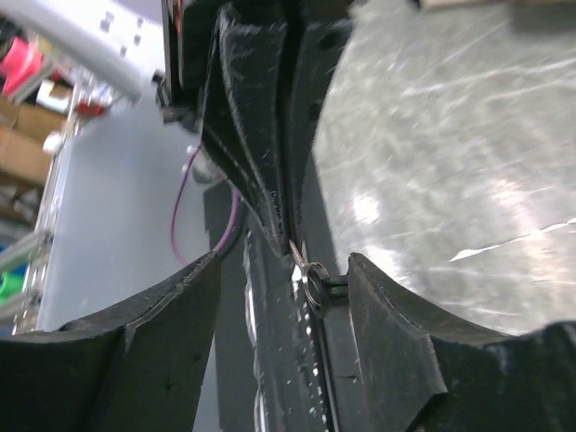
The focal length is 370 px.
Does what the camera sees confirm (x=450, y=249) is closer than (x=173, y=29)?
No

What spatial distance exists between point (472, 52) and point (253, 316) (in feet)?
1.19

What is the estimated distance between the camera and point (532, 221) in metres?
0.29

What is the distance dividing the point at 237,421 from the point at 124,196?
420 millimetres

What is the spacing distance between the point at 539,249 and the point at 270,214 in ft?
0.75

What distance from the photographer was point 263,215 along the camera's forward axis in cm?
19.5

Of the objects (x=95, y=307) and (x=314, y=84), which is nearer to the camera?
(x=314, y=84)

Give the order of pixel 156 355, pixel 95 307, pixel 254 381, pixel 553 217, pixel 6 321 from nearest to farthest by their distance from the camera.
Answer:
pixel 156 355
pixel 553 217
pixel 254 381
pixel 95 307
pixel 6 321

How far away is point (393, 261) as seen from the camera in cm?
33.8

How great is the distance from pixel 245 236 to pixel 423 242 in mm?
206

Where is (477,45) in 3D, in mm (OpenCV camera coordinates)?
(199, -179, 376)

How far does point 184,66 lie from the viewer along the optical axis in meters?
0.14

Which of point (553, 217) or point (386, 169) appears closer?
point (553, 217)

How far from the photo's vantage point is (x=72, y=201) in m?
0.72

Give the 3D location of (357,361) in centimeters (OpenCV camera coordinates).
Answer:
(6.2, 12.9, 32.2)

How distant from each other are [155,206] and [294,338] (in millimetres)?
319

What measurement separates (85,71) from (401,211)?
2.103 ft

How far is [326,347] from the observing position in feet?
1.13

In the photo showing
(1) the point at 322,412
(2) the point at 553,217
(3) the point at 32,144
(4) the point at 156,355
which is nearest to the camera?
(4) the point at 156,355

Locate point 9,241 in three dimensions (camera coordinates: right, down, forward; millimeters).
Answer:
(-1409, 127, 1866)

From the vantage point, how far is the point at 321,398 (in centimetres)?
32.4

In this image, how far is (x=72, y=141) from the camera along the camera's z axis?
825 mm

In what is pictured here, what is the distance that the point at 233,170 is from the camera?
0.669 ft
